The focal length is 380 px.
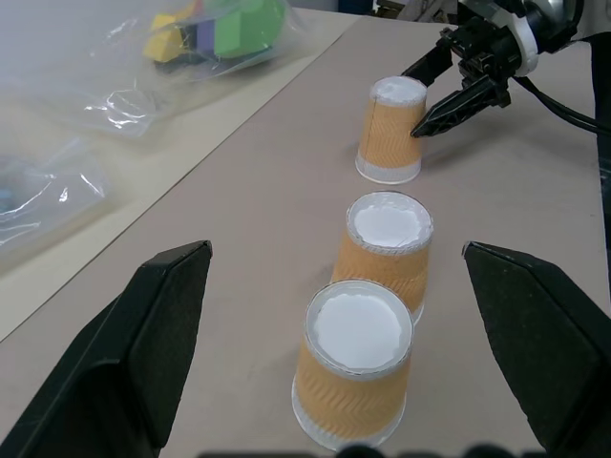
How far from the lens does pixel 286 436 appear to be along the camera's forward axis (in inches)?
8.58

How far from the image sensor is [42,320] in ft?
0.916

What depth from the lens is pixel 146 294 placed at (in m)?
0.069

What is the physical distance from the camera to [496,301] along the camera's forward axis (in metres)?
0.086

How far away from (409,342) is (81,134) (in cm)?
45.8

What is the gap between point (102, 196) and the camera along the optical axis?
351 millimetres

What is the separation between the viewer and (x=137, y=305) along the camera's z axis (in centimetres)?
6.7

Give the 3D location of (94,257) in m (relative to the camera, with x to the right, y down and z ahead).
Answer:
(-0.182, 0.024, 0.321)

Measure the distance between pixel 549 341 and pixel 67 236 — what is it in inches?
14.69

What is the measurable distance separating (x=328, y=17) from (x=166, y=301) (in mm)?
797

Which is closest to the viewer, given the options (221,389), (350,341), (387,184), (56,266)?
(350,341)

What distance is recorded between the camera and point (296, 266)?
0.304 m

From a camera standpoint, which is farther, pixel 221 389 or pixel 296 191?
pixel 296 191

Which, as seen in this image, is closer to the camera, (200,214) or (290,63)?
(200,214)

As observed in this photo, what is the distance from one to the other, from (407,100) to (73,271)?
31.7 centimetres

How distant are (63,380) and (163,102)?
20.11 inches

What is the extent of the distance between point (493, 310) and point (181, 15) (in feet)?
2.102

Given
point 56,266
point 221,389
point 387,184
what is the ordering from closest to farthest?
point 221,389 < point 56,266 < point 387,184

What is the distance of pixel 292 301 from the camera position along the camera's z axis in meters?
0.281

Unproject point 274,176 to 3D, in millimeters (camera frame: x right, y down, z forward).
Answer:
(-33, -54, 388)

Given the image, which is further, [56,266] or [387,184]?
[387,184]

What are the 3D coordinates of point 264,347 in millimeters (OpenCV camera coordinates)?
(-28, 81, 257)

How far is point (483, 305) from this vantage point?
0.301ft
